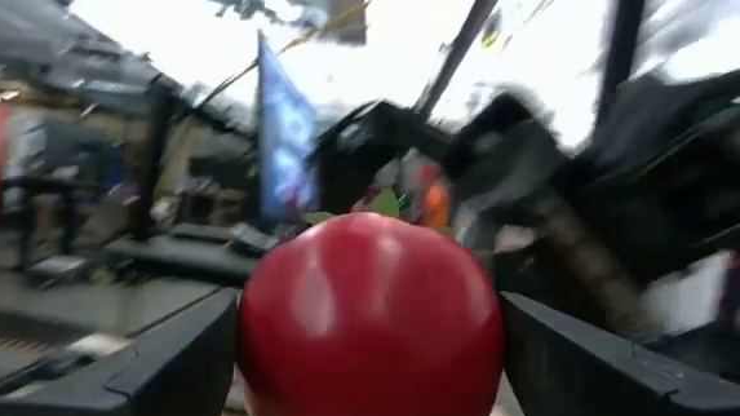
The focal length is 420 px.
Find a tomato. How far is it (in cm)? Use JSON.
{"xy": [371, 330], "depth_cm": 8.3}
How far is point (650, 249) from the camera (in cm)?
19.7
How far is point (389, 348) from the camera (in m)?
0.083
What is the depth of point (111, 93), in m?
4.604
